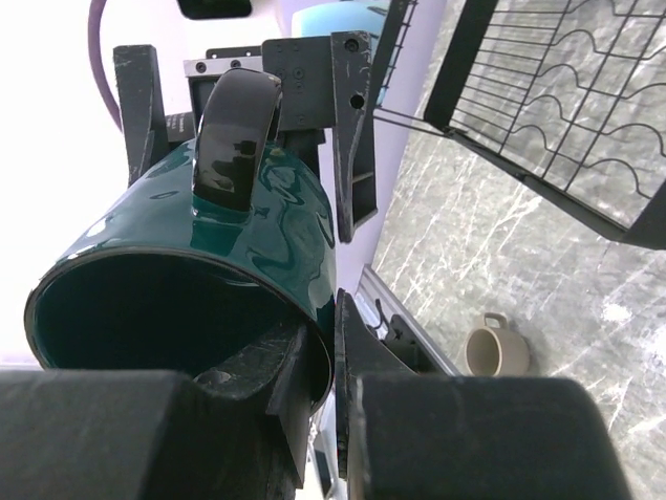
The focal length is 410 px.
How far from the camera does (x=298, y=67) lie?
0.760ft

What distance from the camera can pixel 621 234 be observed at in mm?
324

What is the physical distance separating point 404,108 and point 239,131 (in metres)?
0.791

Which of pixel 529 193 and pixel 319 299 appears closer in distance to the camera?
pixel 319 299

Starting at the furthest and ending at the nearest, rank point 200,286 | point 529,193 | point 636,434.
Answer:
point 529,193 > point 636,434 > point 200,286

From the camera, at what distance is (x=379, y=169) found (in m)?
0.862

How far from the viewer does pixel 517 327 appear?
503mm

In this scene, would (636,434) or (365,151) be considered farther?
(636,434)

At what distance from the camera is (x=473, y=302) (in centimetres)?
58.7

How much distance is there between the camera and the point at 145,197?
0.379 feet

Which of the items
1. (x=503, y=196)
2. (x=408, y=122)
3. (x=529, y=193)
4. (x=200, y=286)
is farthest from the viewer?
(x=408, y=122)

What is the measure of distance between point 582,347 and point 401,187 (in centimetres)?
49.9

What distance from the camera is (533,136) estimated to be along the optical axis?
510 millimetres

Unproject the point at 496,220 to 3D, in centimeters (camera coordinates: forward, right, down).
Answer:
(56.2, 22.5, -4.0)

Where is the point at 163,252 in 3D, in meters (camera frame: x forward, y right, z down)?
(0.096, -0.039, 0.000)

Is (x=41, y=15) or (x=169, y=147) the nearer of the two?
(x=169, y=147)

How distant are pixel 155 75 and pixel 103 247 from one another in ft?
0.523

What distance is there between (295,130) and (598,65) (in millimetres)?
390

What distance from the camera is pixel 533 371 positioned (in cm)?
47.2

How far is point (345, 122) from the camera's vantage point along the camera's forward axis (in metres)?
0.208

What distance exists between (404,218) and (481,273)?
0.263 metres

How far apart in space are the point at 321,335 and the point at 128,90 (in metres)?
0.182

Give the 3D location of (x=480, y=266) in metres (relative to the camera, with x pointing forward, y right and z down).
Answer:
(0.581, 0.210, 0.024)
